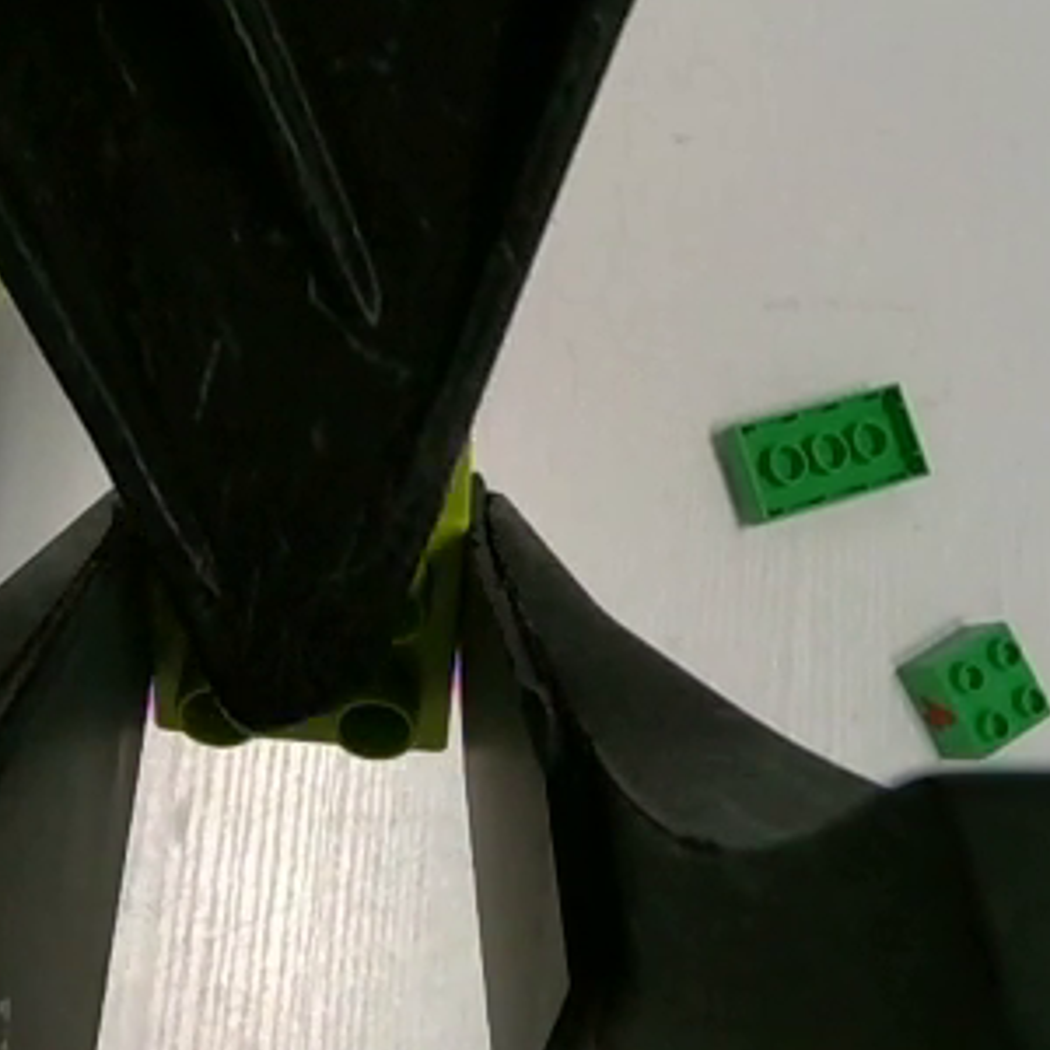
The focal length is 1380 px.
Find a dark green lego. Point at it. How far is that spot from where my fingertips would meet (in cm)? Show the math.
Where the fingertips would meet: pixel (307, 527), depth ≈ 14.9 cm
Dark green lego: pixel (974, 687), depth ≈ 41.9 cm
Forward = object depth − fingertip depth = 41.9 − 14.9 = 27.0 cm
Right of the fingertips ≈ 19.3 cm
Down from the fingertips ≈ 8.0 cm
Total distance = √(forward² + right² + down²) = √(27.0² + 19.3² + 8.0²) = 34.1 cm
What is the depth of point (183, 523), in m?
0.115
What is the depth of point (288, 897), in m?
0.369
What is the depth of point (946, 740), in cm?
42.3
